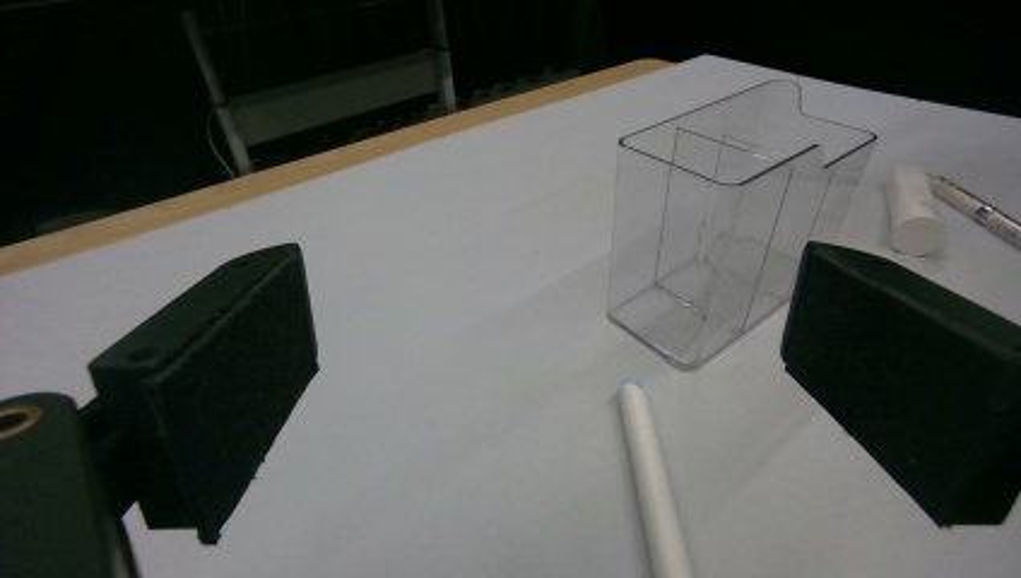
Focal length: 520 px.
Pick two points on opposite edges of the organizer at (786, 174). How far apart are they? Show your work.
Actual size ≈ 16.2 cm
Edge pixels: (629, 330), (798, 86)
Apparent size = √((798 − 629)² + (330 − 86)²) = 297 px
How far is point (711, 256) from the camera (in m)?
0.216
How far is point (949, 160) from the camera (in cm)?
41.6
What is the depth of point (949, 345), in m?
0.066
